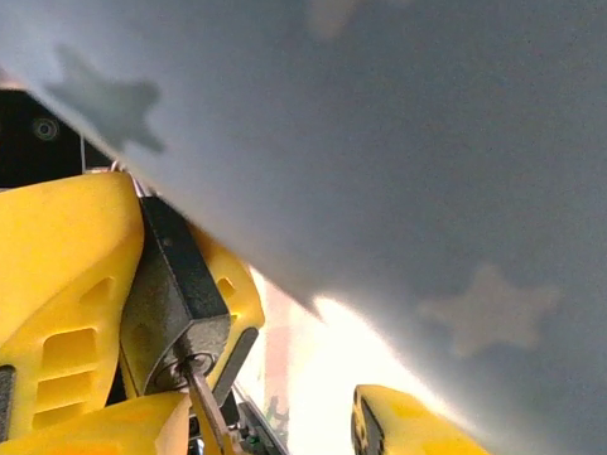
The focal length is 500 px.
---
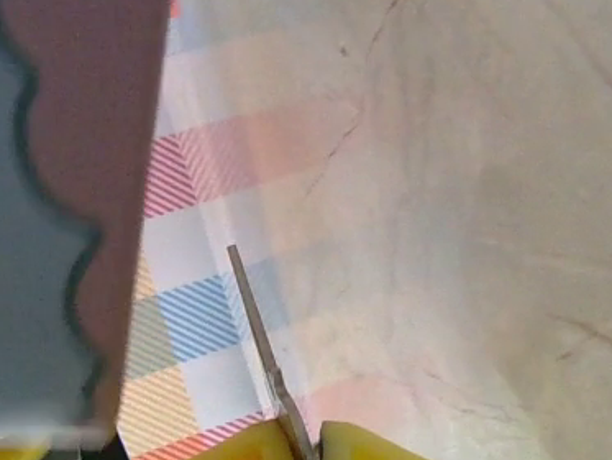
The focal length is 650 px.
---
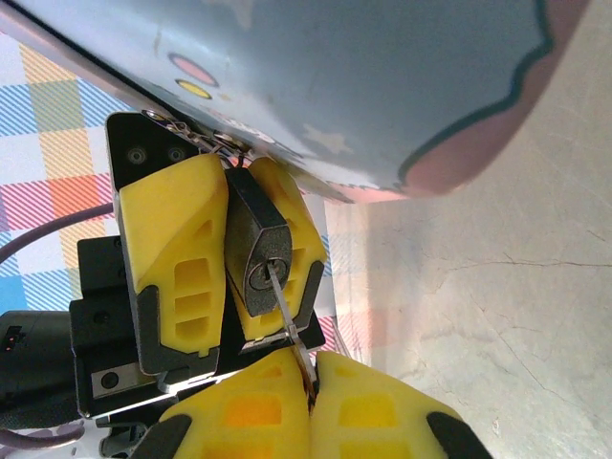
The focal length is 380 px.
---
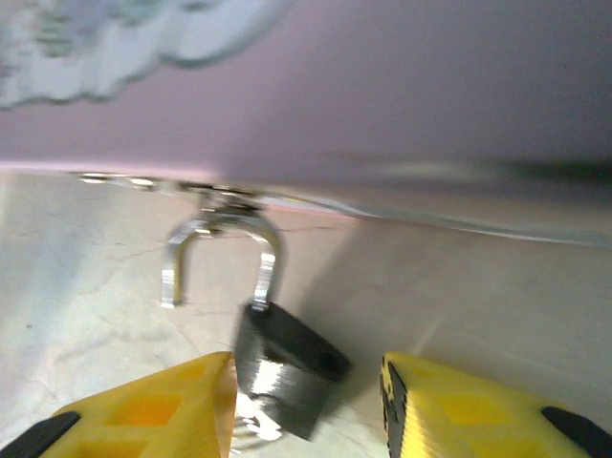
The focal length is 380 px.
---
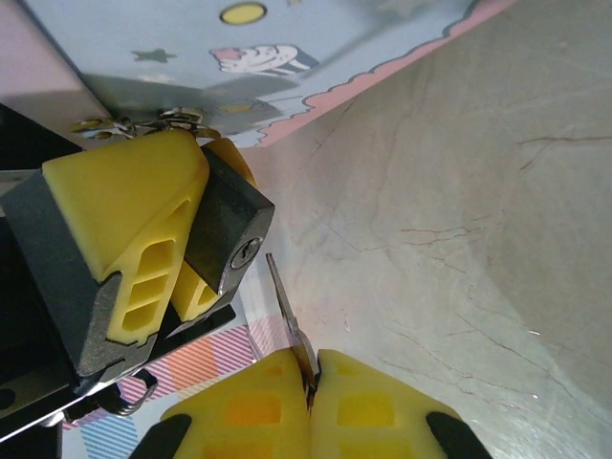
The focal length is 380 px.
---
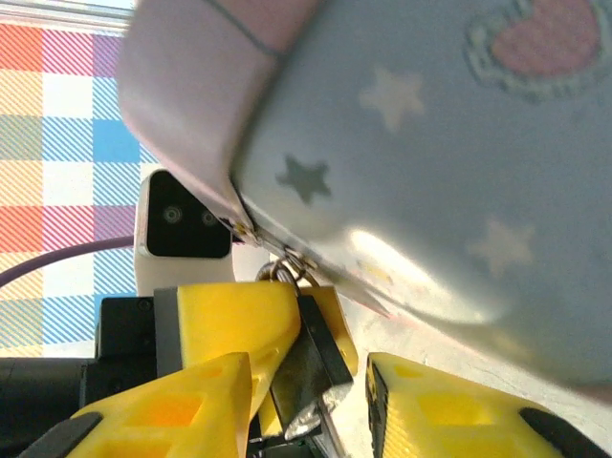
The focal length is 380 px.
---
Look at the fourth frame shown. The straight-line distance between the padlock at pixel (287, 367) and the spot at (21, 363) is 22.7 cm.
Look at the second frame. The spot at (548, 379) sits 7.9 cm from the camera.
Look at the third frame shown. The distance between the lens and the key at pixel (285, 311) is 10.1 cm.
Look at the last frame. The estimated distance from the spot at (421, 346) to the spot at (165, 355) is 19.9 cm.
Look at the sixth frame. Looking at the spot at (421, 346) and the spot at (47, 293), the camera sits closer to the spot at (421, 346).
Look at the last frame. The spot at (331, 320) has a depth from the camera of 10.4 cm.
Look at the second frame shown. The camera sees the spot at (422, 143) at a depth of 9.4 cm.
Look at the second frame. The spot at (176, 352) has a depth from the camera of 71.4 cm.
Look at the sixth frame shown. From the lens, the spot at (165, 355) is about 10.8 cm away.
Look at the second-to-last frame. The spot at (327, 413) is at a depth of 6.4 cm.
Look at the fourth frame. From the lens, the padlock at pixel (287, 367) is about 9.3 cm away.
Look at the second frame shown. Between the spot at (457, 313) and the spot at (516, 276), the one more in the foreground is the spot at (516, 276).
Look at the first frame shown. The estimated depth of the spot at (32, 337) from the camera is 7.8 cm.
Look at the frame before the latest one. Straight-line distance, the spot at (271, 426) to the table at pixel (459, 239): 6.7 cm.
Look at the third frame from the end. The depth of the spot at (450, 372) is 7.6 cm.
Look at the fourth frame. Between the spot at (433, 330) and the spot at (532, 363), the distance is 2.2 cm.
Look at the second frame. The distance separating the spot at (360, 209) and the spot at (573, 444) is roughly 6.5 cm.
